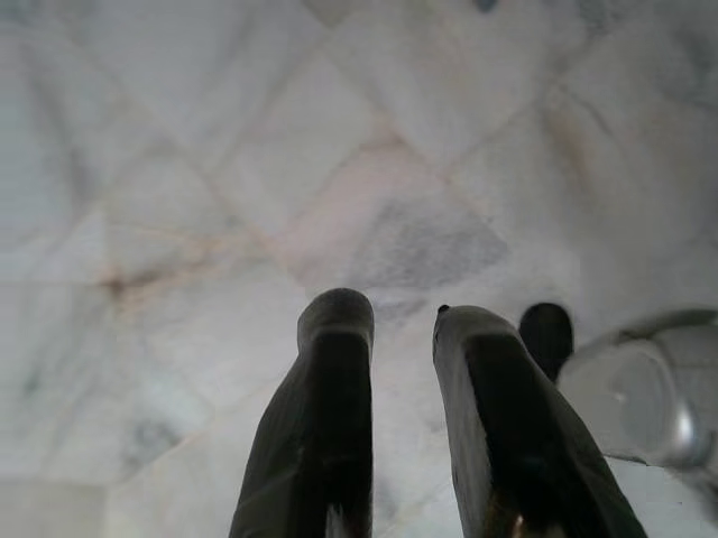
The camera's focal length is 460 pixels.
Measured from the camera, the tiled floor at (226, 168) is 67.3 centimetres away.
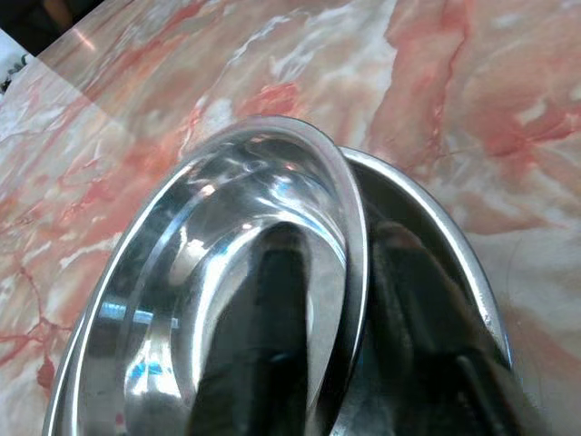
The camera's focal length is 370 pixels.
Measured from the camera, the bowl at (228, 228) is 17.4 centimetres away.
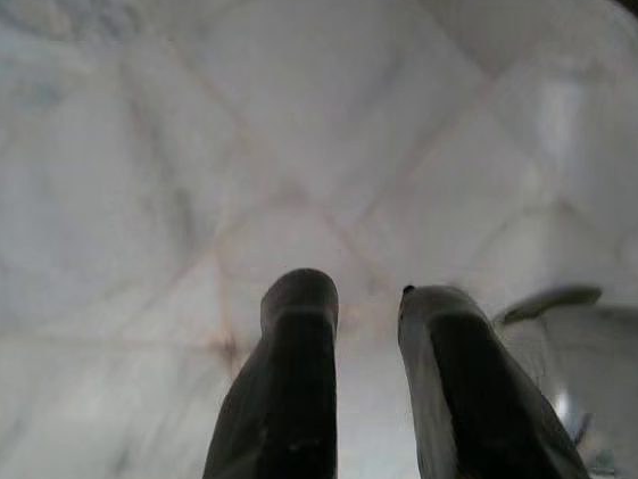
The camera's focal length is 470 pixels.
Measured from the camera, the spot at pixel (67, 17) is 66.4 centimetres away.
